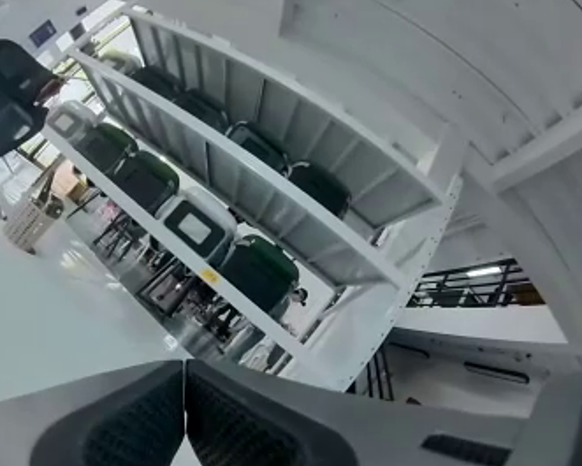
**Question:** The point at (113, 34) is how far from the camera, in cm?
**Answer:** That's 453.2 cm.

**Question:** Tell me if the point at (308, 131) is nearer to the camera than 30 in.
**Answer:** no

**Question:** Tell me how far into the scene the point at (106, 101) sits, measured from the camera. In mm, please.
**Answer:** I'd estimate 1448 mm.

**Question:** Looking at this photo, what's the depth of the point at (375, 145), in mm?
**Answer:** I'd estimate 1243 mm.

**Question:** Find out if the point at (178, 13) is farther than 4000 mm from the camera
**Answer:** no

